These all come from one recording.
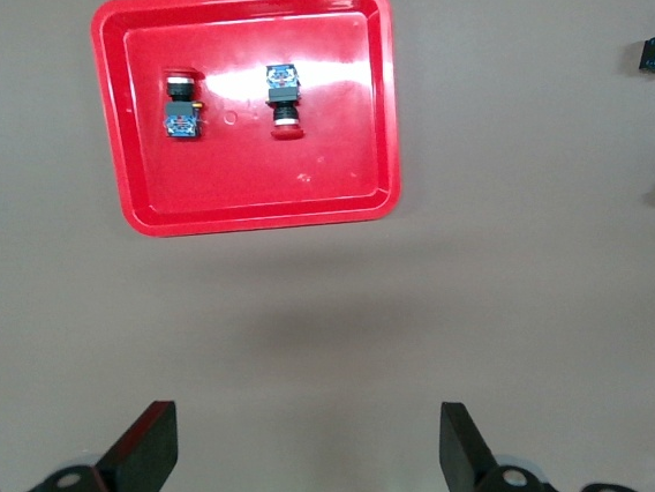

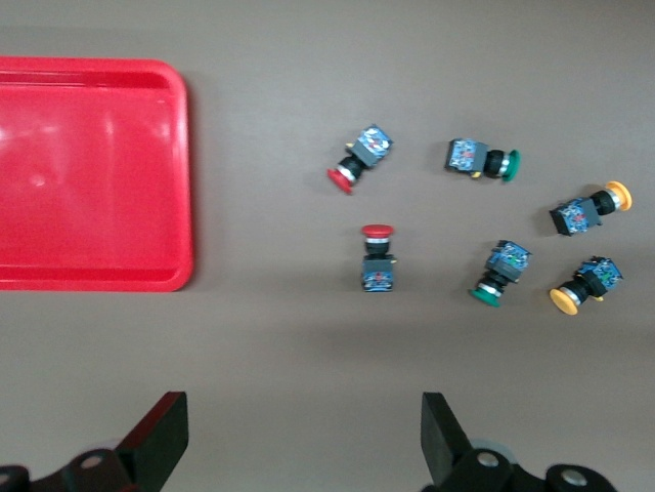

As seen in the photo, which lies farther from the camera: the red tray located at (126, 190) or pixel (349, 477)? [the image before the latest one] Pixel (349, 477).
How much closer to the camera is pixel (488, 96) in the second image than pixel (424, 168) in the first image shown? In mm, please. 81 mm.
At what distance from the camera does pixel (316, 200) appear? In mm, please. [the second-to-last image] About 556 mm.
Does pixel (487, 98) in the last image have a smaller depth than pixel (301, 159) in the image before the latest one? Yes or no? Yes.
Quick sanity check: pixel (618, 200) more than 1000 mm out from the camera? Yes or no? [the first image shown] No.
